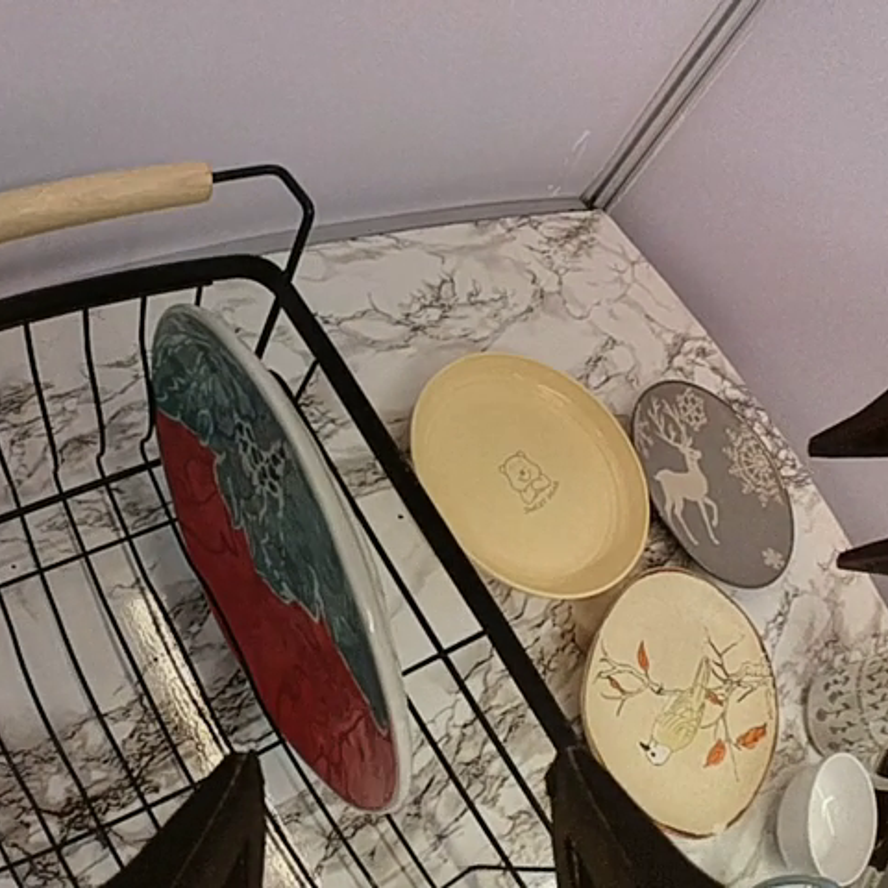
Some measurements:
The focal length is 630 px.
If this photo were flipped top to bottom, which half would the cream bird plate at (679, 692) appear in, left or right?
right

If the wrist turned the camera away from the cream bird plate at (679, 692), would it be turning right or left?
left

